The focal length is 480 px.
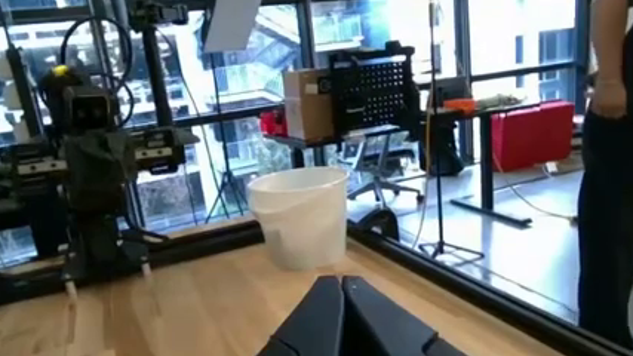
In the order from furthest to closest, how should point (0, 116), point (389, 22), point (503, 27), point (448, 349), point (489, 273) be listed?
point (503, 27), point (389, 22), point (0, 116), point (489, 273), point (448, 349)

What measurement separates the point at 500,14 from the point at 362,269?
4.759m

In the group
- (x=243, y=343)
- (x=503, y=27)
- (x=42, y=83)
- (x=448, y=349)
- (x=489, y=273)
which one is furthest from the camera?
(x=503, y=27)

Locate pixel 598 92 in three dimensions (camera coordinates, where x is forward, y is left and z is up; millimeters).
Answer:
(1523, -863, 259)

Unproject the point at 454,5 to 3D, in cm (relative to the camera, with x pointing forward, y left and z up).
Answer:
(457.9, -125.9, 157.6)

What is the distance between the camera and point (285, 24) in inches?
155.68

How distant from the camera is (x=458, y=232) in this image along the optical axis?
318.2cm

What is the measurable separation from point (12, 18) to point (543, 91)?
15.596ft

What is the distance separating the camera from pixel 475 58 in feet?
15.554

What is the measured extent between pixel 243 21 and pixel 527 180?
2.642 meters

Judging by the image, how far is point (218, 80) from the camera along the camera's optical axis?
3.809 meters

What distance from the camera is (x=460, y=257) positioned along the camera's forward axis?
277.6 cm

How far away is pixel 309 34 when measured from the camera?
4.008 meters

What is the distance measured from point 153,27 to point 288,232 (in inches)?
40.33

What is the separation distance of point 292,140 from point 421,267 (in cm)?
211.8

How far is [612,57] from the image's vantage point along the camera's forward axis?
147.4 centimetres

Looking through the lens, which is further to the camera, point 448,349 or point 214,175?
point 214,175

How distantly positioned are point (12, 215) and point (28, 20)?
9.860ft

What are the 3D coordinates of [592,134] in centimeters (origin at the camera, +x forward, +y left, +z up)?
(158.3, -88.4, 13.8)

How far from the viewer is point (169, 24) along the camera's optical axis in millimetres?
1453

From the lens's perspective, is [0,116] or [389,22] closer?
[0,116]

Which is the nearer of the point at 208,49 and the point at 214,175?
the point at 208,49

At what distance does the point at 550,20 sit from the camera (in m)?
4.950
